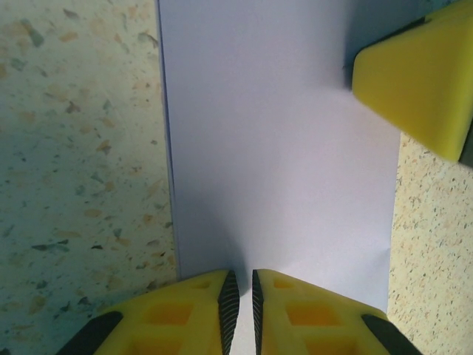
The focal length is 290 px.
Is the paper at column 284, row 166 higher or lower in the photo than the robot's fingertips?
Higher.
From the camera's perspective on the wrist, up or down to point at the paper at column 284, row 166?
Up.
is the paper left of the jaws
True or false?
False.
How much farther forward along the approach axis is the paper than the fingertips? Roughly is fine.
Around 2 cm.
